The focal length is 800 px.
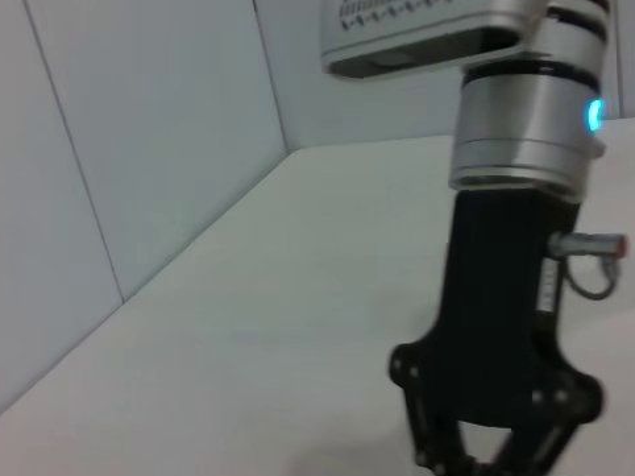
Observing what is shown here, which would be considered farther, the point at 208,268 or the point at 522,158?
the point at 208,268

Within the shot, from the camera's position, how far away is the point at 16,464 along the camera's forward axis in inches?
20.24

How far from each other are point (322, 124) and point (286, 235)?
0.265 meters

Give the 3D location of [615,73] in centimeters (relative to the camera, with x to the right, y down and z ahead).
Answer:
(31.2, -17.3, 86.7)

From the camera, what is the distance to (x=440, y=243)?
703 mm

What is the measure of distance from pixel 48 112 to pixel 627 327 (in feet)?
1.472

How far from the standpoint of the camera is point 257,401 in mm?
530

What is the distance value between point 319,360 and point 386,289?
10.6 centimetres

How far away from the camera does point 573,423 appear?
294mm

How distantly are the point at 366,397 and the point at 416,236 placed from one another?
0.241 meters

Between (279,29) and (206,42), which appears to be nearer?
(206,42)

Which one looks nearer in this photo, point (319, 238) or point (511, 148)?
point (511, 148)

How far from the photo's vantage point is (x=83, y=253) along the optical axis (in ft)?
2.172

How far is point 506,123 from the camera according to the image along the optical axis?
0.304 metres

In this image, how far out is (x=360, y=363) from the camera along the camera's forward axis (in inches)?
21.73

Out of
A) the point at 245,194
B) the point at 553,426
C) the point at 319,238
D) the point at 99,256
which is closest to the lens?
the point at 553,426

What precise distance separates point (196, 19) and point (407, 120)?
0.290 meters

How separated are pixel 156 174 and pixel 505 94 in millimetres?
505

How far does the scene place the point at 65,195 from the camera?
25.24 inches

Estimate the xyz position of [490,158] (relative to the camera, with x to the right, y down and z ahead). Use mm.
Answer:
(65, -30, 305)

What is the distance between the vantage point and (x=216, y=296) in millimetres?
688

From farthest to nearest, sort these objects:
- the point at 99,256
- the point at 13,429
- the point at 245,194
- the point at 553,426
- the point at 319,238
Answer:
the point at 245,194, the point at 319,238, the point at 99,256, the point at 13,429, the point at 553,426

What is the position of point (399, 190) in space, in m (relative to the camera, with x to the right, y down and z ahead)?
(0.085, -0.049, 0.835)
